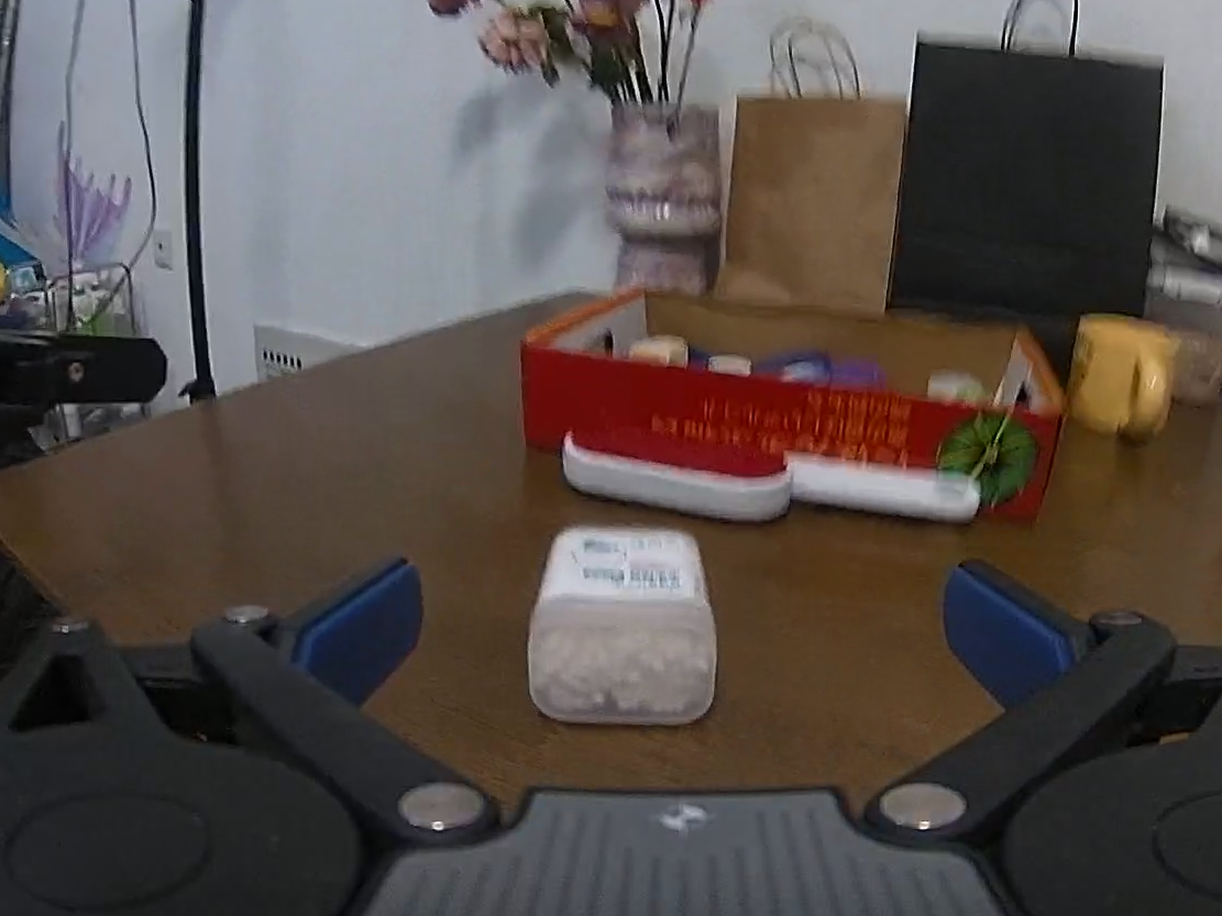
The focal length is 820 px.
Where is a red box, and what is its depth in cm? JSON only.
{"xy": [576, 381], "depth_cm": 49.5}
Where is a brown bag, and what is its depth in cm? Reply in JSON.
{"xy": [815, 163], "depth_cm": 85.4}
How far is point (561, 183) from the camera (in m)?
1.073
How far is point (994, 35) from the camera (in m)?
0.792
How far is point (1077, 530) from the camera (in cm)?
43.5
